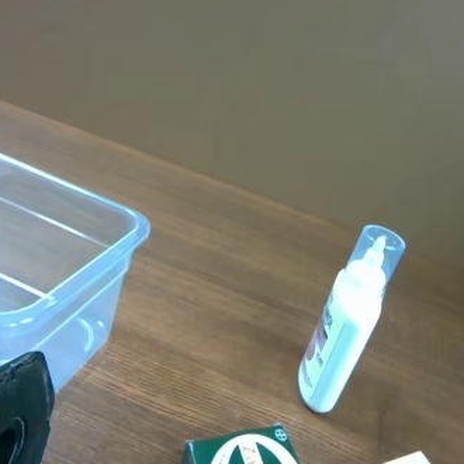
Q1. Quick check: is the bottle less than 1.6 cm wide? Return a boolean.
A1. false

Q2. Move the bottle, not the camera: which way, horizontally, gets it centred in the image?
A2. left

